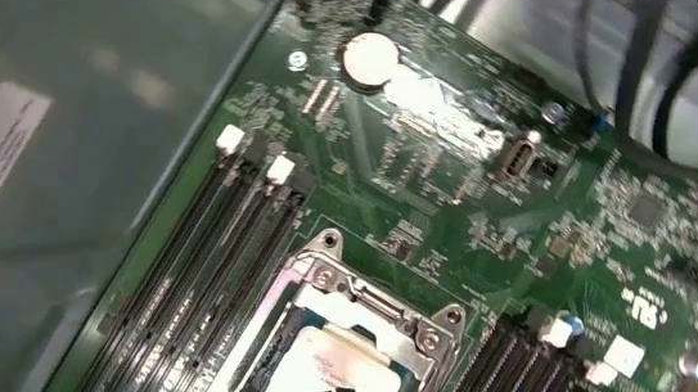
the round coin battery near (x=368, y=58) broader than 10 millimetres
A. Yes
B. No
A. Yes
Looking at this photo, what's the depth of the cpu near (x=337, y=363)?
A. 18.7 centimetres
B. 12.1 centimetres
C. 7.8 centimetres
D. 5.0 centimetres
A. 18.7 centimetres
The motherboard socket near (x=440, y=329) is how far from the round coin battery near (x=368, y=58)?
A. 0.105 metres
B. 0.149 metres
A. 0.105 metres
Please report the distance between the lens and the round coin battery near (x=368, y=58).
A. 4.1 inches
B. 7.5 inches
B. 7.5 inches
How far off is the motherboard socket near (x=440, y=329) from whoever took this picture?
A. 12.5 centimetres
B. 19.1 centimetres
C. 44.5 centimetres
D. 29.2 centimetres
B. 19.1 centimetres
